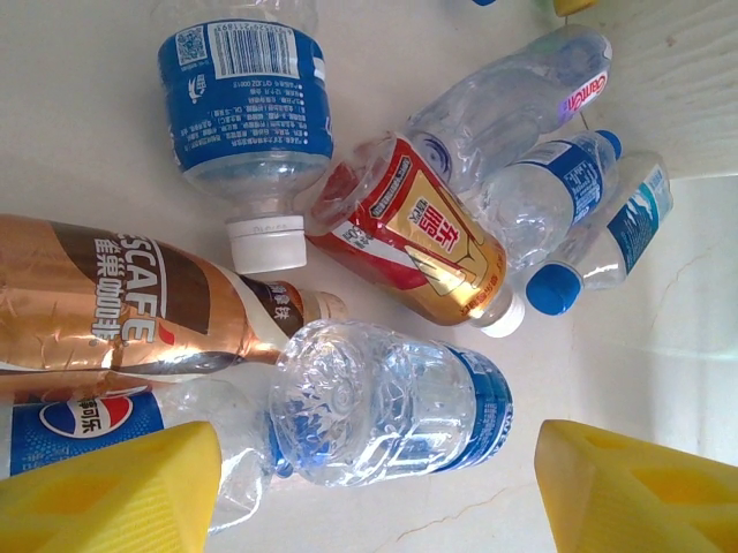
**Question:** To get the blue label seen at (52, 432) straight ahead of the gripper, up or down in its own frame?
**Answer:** down

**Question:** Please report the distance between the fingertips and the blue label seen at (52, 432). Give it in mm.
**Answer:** 108 millimetres

